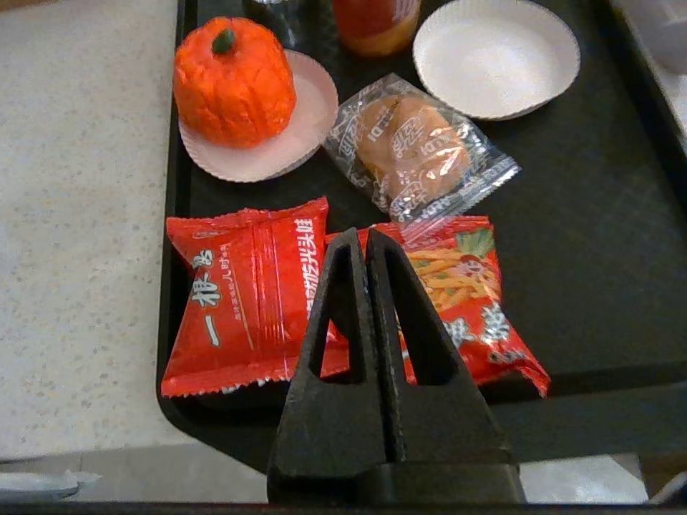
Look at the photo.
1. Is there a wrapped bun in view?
yep
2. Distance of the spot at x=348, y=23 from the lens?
Along the camera's viewing axis, the spot at x=348, y=23 is 31.0 cm out.
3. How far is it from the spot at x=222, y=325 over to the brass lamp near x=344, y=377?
I can't see the brass lamp here.
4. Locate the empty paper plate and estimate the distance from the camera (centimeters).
x=496, y=56, 30.9 cm
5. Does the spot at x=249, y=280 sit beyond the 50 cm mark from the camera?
nope
